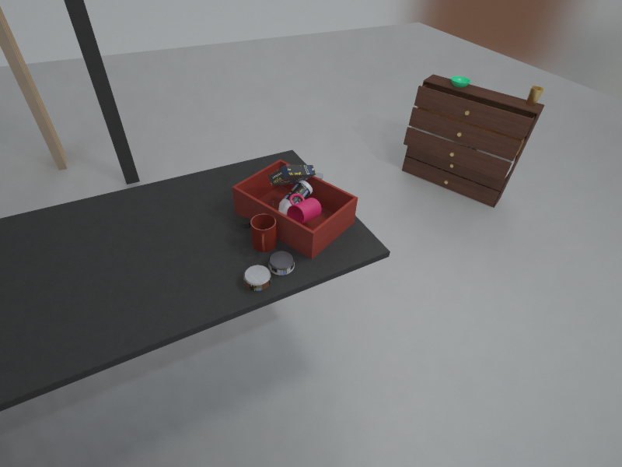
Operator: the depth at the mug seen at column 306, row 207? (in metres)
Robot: 1.32
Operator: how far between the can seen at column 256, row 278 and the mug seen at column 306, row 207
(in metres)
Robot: 0.31
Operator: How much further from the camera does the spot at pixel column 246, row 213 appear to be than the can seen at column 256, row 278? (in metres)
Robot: 0.23
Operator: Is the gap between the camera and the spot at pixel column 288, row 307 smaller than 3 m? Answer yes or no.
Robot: yes
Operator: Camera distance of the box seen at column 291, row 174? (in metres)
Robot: 1.30
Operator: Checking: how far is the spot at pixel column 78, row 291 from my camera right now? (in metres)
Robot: 1.15
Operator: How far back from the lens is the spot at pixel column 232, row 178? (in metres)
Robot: 1.63
